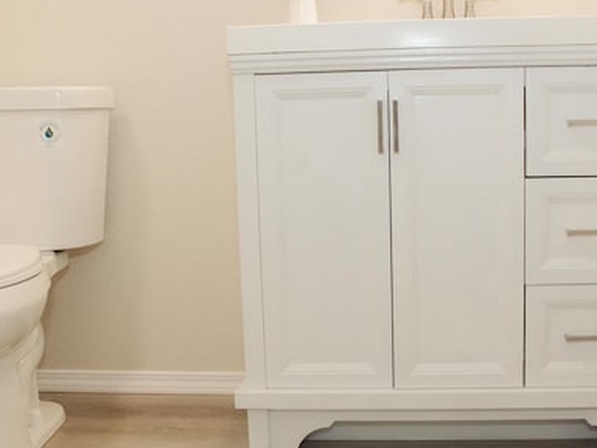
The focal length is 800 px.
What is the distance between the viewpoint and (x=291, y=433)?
177 cm

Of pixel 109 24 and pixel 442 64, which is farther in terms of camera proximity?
pixel 109 24

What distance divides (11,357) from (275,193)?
0.69 meters

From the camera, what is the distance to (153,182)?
2.16 metres

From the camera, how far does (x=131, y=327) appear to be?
223cm

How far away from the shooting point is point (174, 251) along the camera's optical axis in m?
2.18

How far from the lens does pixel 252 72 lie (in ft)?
5.36

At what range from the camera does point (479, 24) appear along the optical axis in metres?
1.57

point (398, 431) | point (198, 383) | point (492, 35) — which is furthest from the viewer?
point (198, 383)

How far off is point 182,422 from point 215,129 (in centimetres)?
75

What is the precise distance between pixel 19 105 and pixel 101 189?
0.97 ft

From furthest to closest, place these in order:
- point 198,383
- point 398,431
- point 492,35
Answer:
1. point 198,383
2. point 398,431
3. point 492,35

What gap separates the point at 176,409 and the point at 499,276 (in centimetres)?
94

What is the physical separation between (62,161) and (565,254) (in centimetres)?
117

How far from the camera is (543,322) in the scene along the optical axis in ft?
5.48

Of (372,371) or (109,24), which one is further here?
(109,24)

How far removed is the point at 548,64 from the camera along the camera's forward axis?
160cm

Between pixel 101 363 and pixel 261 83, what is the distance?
1.03 meters

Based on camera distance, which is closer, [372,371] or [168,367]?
[372,371]

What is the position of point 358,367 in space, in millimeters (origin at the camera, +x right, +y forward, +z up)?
(127, 1711, -304)

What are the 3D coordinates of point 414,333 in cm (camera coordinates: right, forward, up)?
(24, 169, -23)

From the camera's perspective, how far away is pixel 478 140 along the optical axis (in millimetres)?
1627

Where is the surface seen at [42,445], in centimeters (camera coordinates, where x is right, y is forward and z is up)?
(-59, 188, -51)
